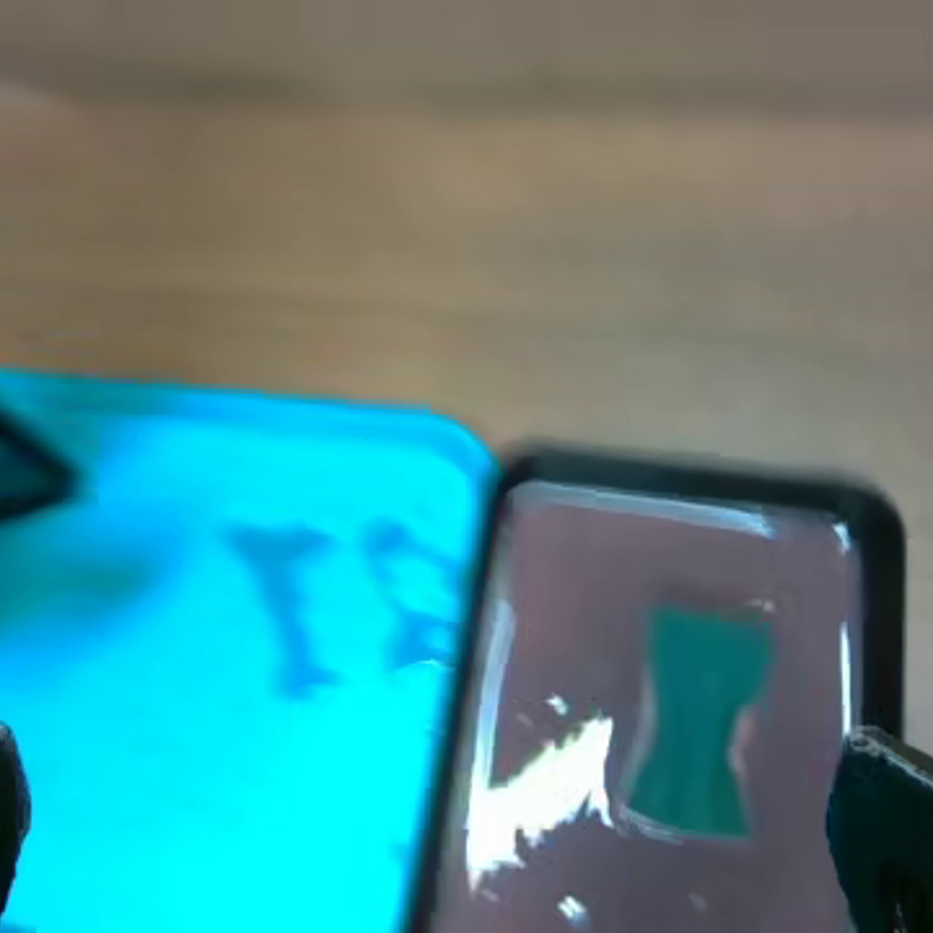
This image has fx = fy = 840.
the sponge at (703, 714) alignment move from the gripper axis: 123mm to the right; 185mm down
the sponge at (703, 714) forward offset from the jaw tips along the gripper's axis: 221mm
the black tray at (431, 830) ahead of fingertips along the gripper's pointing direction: 210mm
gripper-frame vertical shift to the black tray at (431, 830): 244mm down
